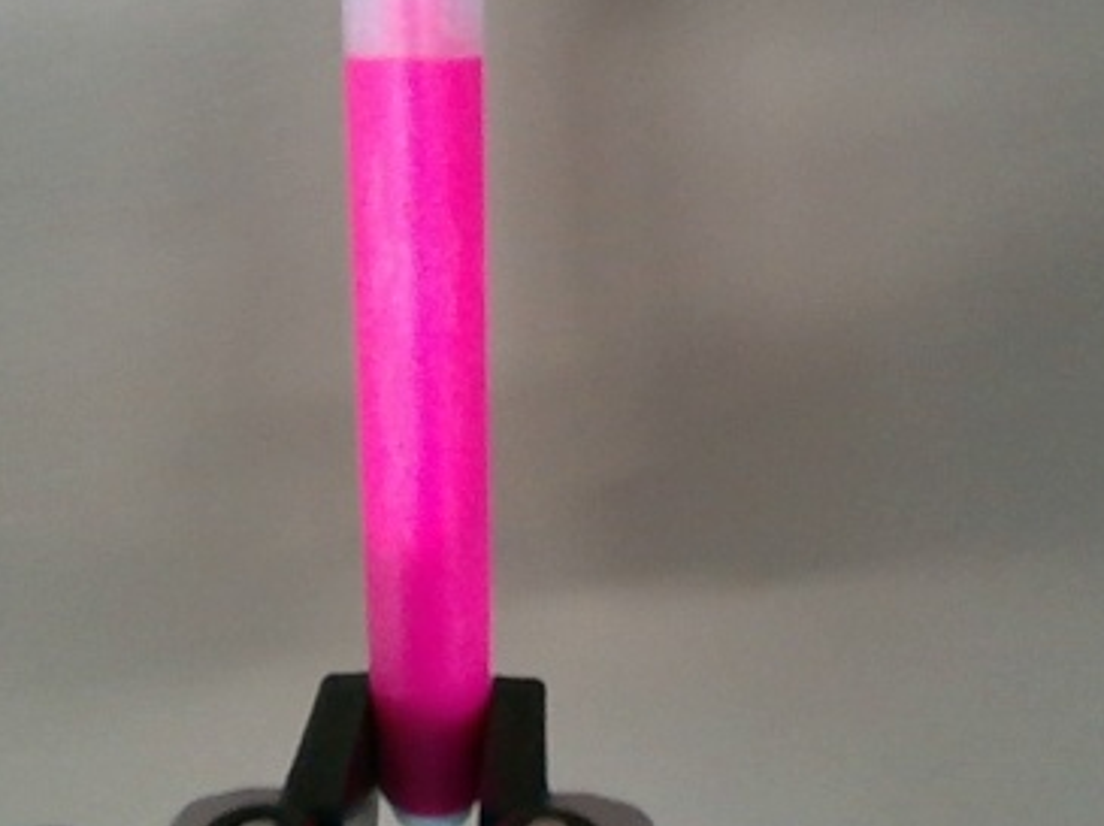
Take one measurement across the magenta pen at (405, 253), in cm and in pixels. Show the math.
Real size: about 1.5 cm
Opposite edges: (352, 254), (485, 253)
Size in the image = sqrt((485 - 352)^2 + (254 - 253)^2) = 133 px
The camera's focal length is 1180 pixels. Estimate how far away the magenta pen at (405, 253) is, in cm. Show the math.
Distance from the camera = focal length * real size / size in the image = 1180 * 1.5 / 133 = 13.3 cm
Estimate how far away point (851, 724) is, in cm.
22.4
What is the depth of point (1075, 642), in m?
0.212
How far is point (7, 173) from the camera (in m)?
0.184
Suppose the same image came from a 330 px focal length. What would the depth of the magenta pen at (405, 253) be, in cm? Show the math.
Distance from the camera = focal length * real size / size in the image = 330 * 1.5 / 133 = 3.7 cm
